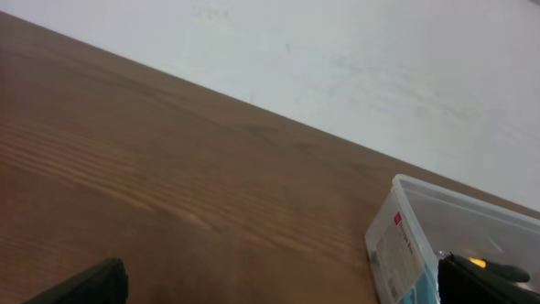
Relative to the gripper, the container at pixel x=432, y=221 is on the right.
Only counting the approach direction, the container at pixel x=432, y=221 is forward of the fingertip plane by 25 cm.
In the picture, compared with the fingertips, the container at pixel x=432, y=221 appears higher.
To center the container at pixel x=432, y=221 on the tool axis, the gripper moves 18 cm right and 17 cm down.
